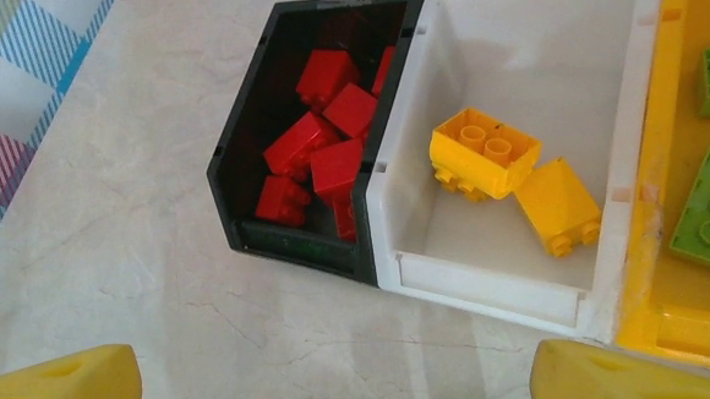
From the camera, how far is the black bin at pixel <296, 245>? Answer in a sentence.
It's about 31 centimetres away.
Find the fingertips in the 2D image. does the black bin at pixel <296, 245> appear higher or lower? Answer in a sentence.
In the 2D image, the black bin at pixel <296, 245> appears higher than the fingertips.
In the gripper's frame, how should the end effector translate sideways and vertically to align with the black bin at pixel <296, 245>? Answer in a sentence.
Aligning the claw with the black bin at pixel <296, 245> in the gripper frame takes 2 centimetres left and 10 centimetres down.
